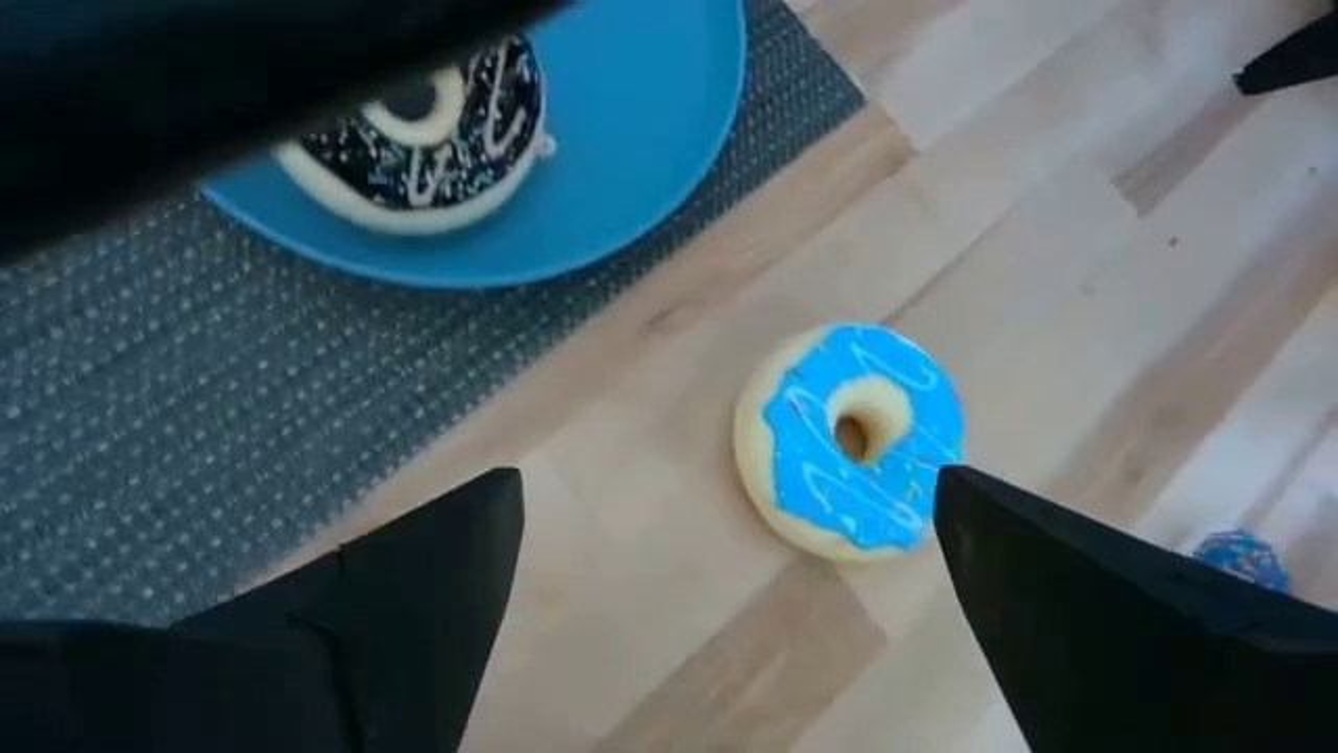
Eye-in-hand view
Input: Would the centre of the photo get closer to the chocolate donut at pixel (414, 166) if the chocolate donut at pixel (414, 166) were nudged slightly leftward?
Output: no
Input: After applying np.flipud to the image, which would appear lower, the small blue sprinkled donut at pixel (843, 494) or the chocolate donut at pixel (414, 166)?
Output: the chocolate donut
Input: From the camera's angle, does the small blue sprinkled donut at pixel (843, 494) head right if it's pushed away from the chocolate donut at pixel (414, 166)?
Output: yes
